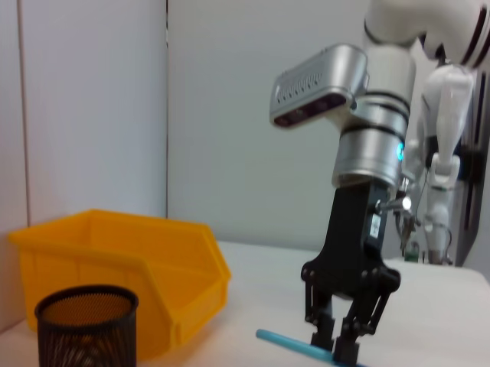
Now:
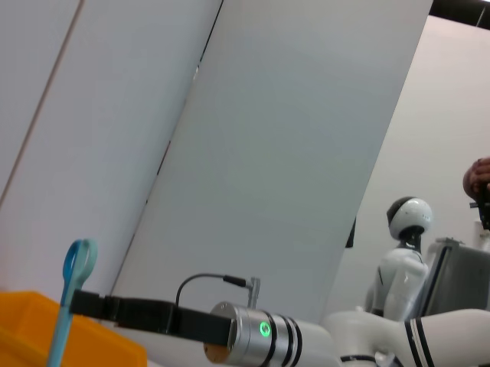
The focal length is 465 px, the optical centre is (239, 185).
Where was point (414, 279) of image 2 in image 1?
[460, 93]
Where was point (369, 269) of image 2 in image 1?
[413, 101]
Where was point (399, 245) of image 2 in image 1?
[438, 65]
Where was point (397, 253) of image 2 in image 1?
[438, 73]
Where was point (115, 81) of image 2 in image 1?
out of view
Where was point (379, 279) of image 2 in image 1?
[425, 106]
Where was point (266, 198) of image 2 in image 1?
[281, 54]
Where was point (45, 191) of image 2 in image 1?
[63, 113]
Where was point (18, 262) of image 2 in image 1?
[68, 186]
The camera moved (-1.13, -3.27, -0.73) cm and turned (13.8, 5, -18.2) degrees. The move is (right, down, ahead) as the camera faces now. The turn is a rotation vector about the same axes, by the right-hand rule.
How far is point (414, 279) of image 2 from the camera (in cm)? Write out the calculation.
Match in image 1: (460, 93)
Lens distortion: small
With the camera's turn undone = (460, 93) rotated by (-13.8, -5, 18.2) degrees = (412, 270)
Parallax in y = 270 - 279 = -9 px, too small to triangulate
Depth ≈ 182.8 cm
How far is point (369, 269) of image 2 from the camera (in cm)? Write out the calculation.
Match in image 1: (413, 101)
Lens distortion: small
With the camera's turn undone = (413, 101) rotated by (-13.8, -5, 18.2) degrees = (368, 263)
Parallax in y = 263 - 269 = -6 px, too small to triangulate
Depth ≈ 273.6 cm
